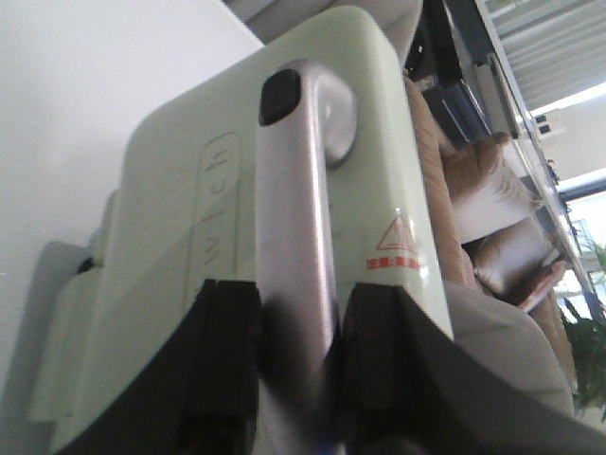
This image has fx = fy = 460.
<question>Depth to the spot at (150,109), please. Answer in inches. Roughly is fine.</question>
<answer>17 in</answer>
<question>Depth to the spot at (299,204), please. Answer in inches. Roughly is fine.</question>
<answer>5 in</answer>
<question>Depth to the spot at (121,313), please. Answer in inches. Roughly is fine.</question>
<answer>8 in</answer>
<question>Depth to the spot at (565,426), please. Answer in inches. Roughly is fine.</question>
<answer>3 in</answer>
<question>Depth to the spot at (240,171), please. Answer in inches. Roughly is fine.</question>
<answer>8 in</answer>
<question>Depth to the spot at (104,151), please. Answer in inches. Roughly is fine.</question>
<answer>14 in</answer>
